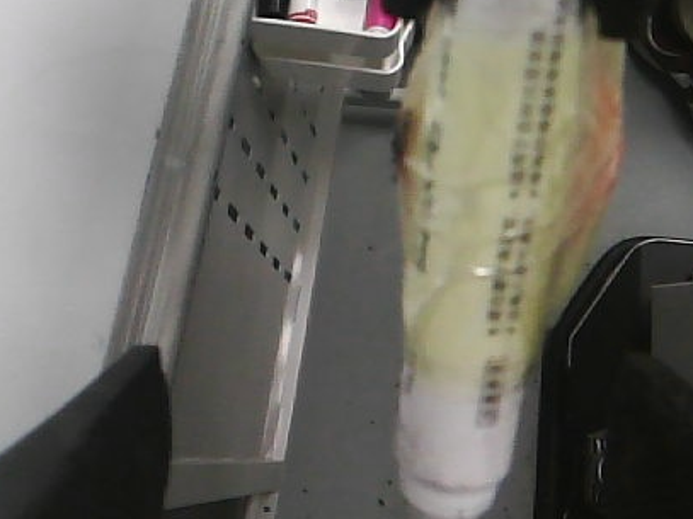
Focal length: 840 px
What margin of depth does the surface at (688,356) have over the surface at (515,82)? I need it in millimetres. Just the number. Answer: 654
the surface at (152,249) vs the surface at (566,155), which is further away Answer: surface at (152,249)
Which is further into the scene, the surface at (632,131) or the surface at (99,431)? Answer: surface at (632,131)
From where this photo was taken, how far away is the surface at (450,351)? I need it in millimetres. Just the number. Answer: 99
